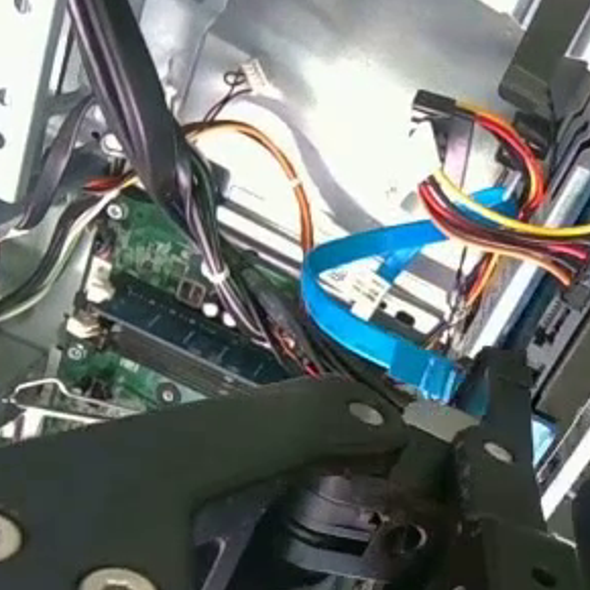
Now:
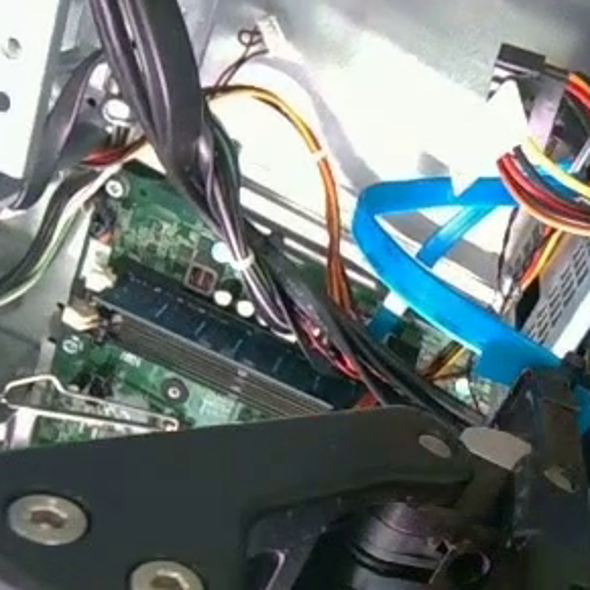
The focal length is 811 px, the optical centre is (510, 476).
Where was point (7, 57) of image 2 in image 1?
[1, 104]
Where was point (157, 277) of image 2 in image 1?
[153, 291]
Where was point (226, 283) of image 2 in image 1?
[213, 297]
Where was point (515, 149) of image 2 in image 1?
[429, 178]
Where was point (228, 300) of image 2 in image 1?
[215, 311]
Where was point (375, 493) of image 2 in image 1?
moved
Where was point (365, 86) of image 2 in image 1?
[338, 120]
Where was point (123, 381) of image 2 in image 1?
[122, 385]
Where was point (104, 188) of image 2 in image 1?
[105, 211]
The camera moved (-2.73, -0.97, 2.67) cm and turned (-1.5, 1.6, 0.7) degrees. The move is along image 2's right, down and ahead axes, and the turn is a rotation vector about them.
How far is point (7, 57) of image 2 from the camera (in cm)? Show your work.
Same point in image 1: (1, 104)
Lens distortion: too large to triangulate
Depth by eye ≈ 14.5 cm
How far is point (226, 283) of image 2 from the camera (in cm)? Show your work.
Same point in image 1: (213, 297)
Lens distortion: small
Without the rotation = (213, 297) rotated by (1.5, -1.6, -0.7) degrees = (183, 276)
Disparity in x = 183 - 226 = -43 px
Pixels from centre = 183 - 510 = -327 px
Depth = (focal length × move right - pixels from centre × move ahead) / disparity = (811 × (-2.73) - (-327) × 2.67) / (-43) = (-2214.03 - (-873.09)) / (-43) = -1340.94 / (-43) = 31.2 cm
